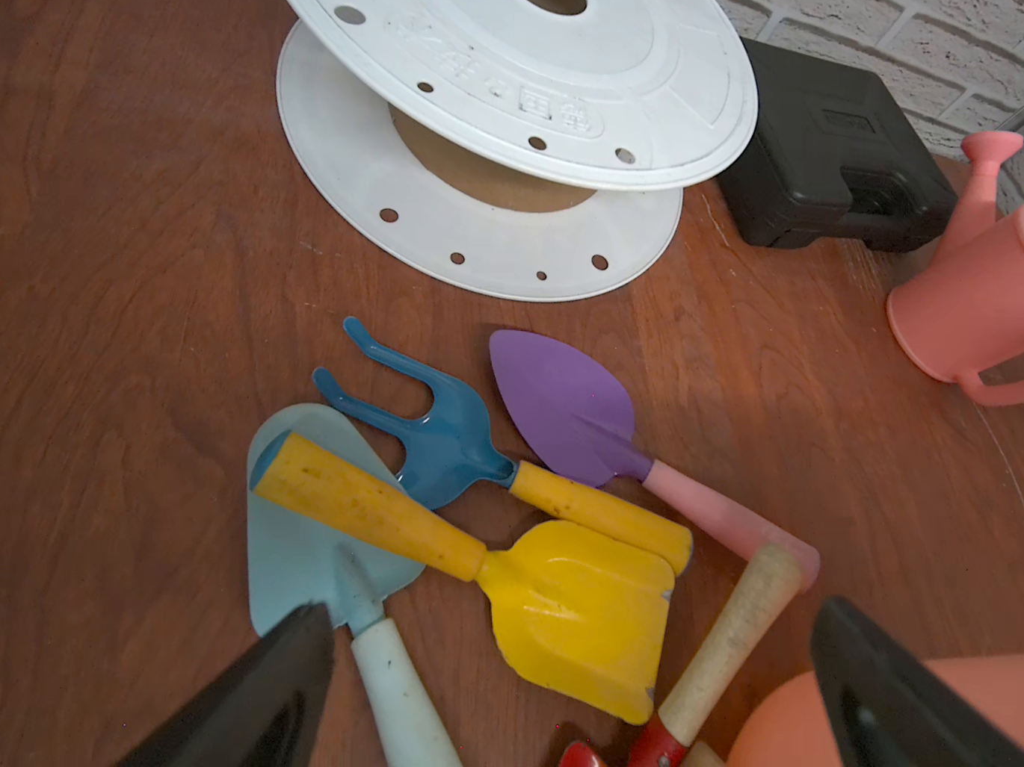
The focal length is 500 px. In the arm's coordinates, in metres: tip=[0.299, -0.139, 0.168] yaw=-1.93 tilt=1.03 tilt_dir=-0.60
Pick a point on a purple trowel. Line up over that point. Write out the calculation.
Purple trowel: pixel (568, 404)
Where the gripper would land: (437, 630)
Error right in the picture ≈ 0.058 m
Error up in the picture ≈ 0.107 m
Picture right, in the arm's axes = (cos(yaw), sin(yaw)) = (cos(-1.93), sin(-1.93)) = (-0.352, -0.936)
Picture up, in the arm's axes = (-sin(yaw), cos(yaw)) = (0.936, -0.352)
Move = error right · picture right + error up · picture up = 0.058 · (-0.352, -0.936) + 0.107 · (0.936, -0.352) = (0.080, -0.092) m
Target = tip + move = (0.299, -0.139) + (0.080, -0.092) = (0.379, -0.231) m
Distance to move = √(0.080² + (-0.092)²) = 0.122 m
Lined up to begin with (within 0.02 m)? 0.122 ≥ 0.02, so no
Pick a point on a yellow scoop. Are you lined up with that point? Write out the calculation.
Yellow scoop: pixel (578, 591)
Where the gripper would land: (437, 630)
Error right in the picture ≈ 0.060 m
Error up in the picture ≈ 0.015 m
Picture right, in the arm's axes = (cos(yaw), sin(yaw)) = (cos(-1.93), sin(-1.93)) = (-0.352, -0.936)
Picture up, in the arm's axes = (-sin(yaw), cos(yaw)) = (0.936, -0.352)
Move = error right · picture right + error up · picture up = 0.060 · (-0.352, -0.936) + 0.015 · (0.936, -0.352) = (-0.007, -0.061) m
Target = tip + move = (0.299, -0.139) + (-0.007, -0.061) = (0.292, -0.200) m
Distance to move = √((-0.007)² + (-0.061)²) = 0.061 m
Lined up (within 0.02 m)? 0.061 ≥ 0.02, so no
